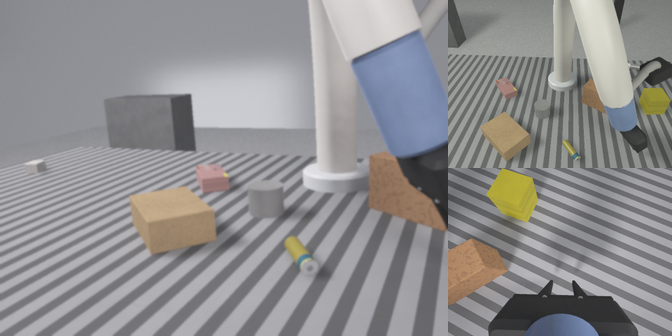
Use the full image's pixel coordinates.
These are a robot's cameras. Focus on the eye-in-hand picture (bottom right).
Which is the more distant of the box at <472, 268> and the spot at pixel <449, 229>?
the spot at pixel <449, 229>
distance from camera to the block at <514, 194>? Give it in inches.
6.5 inches
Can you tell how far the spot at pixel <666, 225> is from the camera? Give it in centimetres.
21.1 centimetres
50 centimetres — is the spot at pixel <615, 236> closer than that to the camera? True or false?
true
